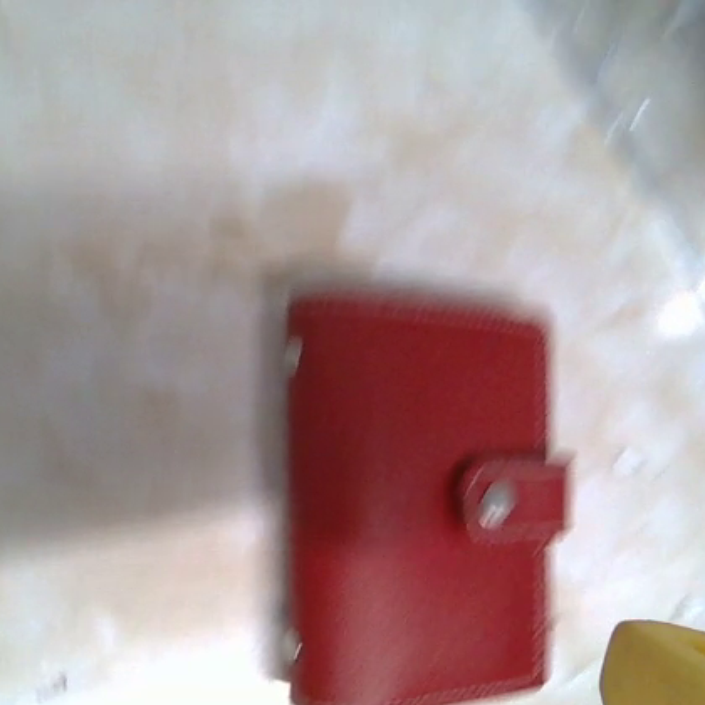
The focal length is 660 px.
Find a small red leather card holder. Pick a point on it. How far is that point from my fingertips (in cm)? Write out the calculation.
Where the fingertips would meet: pixel (276, 649), depth ≈ 9.4 cm
Small red leather card holder: pixel (428, 496), depth ≈ 16.7 cm
Ahead = object depth − fingertip depth = 16.7 − 9.4 = 7.3 cm
Right of the fingertips ≈ 3.9 cm
Down from the fingertips ≈ -1.2 cm
Distance = √(ahead² + right² + down²) = √(7.3² + 3.9² + (-1.2)²) = 8.4 cm
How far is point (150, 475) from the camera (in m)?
0.166
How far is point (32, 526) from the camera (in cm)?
15.8
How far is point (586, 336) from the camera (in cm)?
20.7
